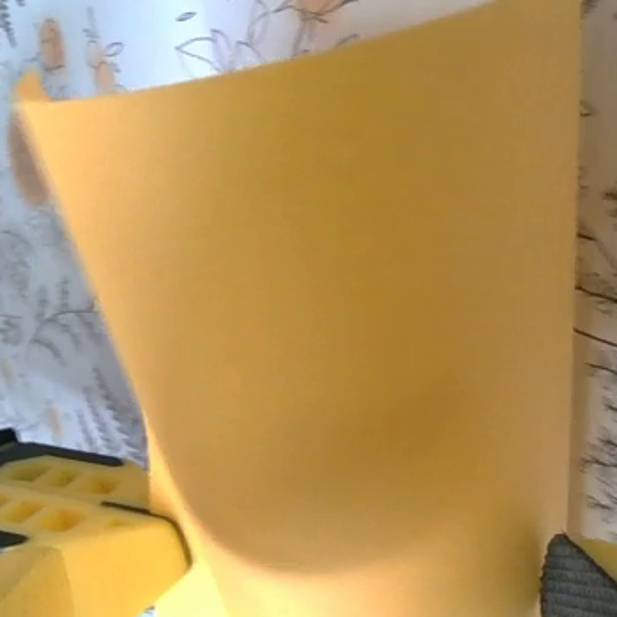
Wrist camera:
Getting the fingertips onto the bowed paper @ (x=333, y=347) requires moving 3 millimetres right, 33 millimetres up and 3 millimetres forward.
